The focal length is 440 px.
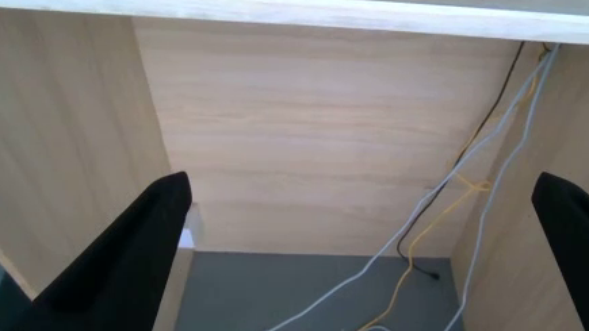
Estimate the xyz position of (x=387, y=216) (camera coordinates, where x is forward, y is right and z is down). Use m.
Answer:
(1.141, 0.242, 0.133)

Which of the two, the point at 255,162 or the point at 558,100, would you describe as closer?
the point at 558,100

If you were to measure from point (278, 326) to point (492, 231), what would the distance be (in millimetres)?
565

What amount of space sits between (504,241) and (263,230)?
59.6 centimetres

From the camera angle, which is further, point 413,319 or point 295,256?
point 295,256

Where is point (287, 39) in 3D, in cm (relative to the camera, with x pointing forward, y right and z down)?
(83.9, -0.8, -22.2)

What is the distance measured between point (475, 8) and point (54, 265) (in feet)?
1.916

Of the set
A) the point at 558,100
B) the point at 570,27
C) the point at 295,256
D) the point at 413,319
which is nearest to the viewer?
the point at 570,27

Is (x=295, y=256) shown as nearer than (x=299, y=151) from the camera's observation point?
No

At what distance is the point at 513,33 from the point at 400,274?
1034mm

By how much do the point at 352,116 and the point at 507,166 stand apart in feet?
1.128

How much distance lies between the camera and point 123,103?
2.664 ft

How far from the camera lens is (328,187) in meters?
1.081

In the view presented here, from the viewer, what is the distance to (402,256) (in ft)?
4.077

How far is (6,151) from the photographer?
1.715 feet

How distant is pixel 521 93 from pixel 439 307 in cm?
59.2

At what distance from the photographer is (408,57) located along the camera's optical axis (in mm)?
842

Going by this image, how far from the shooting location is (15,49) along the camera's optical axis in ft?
1.769

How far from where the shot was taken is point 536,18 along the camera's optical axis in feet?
0.830

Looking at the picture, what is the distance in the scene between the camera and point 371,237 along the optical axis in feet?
3.930

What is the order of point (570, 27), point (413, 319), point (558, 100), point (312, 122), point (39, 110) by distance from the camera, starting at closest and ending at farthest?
point (570, 27) < point (39, 110) < point (558, 100) < point (312, 122) < point (413, 319)

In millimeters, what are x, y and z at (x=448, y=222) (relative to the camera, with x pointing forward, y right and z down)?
(1136, 400, 147)

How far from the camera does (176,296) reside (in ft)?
3.766
